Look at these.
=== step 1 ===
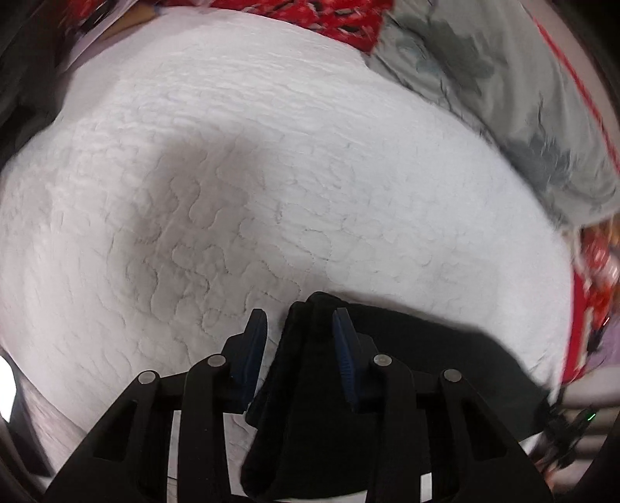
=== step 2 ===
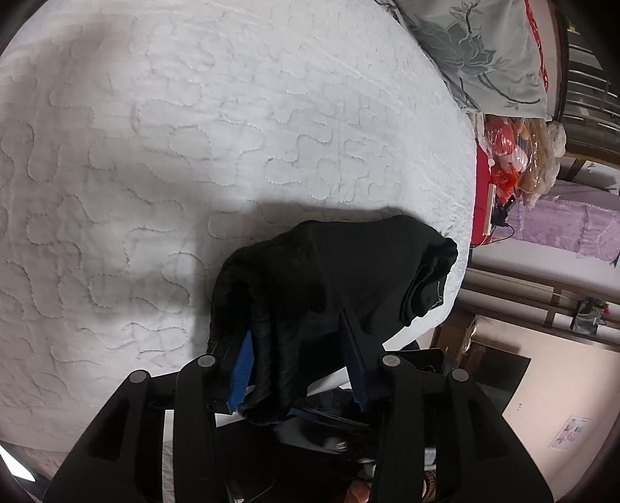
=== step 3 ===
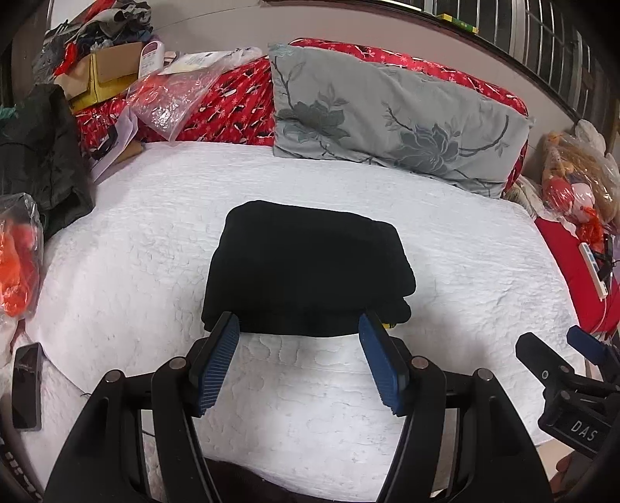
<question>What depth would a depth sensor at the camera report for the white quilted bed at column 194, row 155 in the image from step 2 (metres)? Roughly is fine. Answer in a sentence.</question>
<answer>The white quilted bed at column 194, row 155 in the image from step 2 sits about 0.10 meters away.</answer>
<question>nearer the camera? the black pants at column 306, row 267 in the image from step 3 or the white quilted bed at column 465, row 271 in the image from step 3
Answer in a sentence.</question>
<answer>The black pants sit closer.</answer>
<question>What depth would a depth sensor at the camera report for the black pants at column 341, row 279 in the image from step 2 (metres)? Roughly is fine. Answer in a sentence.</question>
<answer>The black pants at column 341, row 279 in the image from step 2 sits about 0.16 meters away.</answer>
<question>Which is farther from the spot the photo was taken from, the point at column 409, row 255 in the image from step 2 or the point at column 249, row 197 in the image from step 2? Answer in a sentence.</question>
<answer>The farther one is the point at column 409, row 255 in the image from step 2.</answer>
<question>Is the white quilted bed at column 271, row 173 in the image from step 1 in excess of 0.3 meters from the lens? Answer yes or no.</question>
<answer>No.</answer>
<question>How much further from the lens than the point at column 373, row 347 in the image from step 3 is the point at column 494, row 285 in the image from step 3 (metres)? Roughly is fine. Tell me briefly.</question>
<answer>0.18 meters.</answer>
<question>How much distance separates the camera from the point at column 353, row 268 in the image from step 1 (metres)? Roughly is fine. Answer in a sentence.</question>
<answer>It's about 0.14 meters away.</answer>
